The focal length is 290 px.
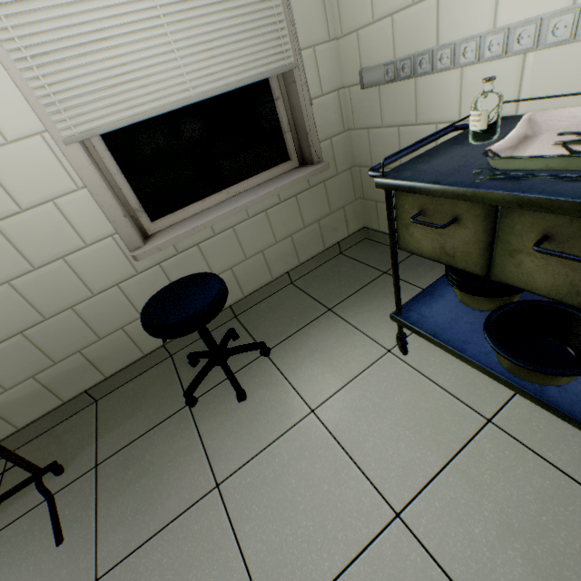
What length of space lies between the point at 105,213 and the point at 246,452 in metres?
1.35

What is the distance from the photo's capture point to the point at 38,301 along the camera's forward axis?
1.49 meters

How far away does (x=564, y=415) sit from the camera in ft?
2.76

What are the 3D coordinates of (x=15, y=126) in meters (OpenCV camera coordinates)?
(-1.15, -0.69, 1.22)

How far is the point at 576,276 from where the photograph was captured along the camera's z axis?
2.18 feet

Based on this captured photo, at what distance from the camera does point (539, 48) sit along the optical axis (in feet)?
3.41

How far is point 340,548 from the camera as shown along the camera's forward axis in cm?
95

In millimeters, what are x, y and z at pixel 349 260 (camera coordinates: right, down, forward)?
(461, -232, 2289)

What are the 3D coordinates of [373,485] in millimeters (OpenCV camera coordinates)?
(303, 711, 1061)

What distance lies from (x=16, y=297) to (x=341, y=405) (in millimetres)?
1666

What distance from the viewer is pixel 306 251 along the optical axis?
2.24 m

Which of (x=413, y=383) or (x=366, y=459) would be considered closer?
(x=366, y=459)

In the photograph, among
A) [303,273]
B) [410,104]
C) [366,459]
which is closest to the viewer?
[366,459]

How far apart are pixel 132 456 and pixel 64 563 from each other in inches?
15.9

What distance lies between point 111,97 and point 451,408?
2.00 metres

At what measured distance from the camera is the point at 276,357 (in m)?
1.69

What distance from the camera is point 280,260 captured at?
84.8 inches

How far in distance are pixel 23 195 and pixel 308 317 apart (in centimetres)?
156

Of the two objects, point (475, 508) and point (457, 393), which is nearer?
point (475, 508)

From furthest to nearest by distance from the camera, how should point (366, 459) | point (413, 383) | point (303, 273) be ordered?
point (303, 273)
point (413, 383)
point (366, 459)

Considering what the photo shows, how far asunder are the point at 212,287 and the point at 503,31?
5.03 feet

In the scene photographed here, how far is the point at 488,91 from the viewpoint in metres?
1.26
